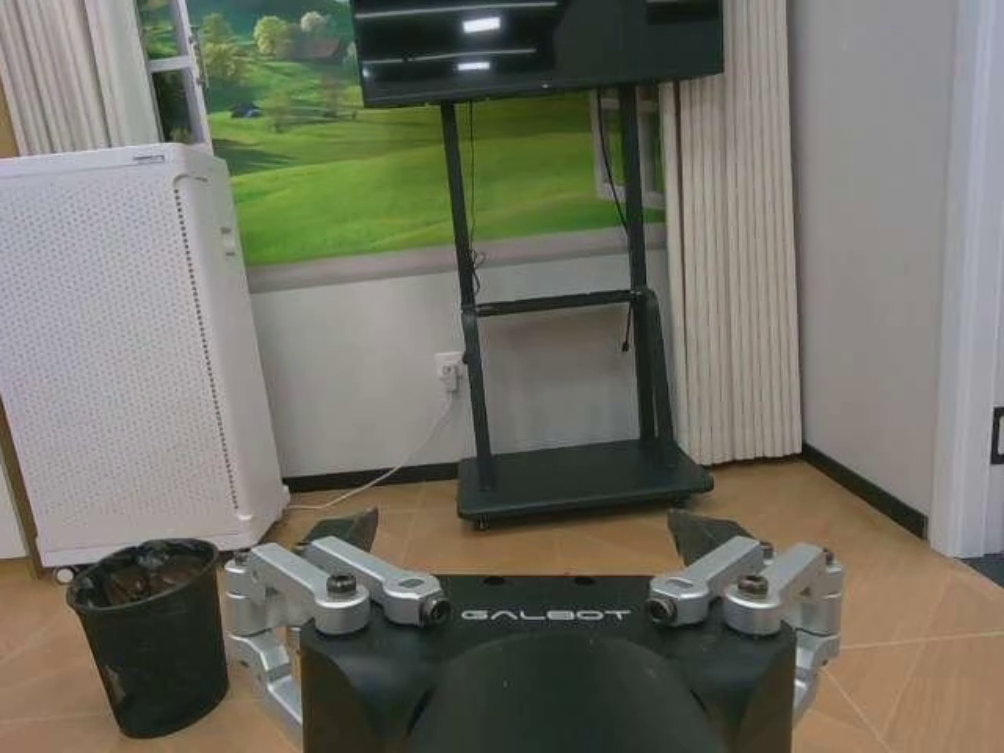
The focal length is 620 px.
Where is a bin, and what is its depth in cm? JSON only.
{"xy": [149, 636], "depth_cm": 98.1}
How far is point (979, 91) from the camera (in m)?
1.120
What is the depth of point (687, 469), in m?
1.727
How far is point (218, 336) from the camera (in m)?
1.501
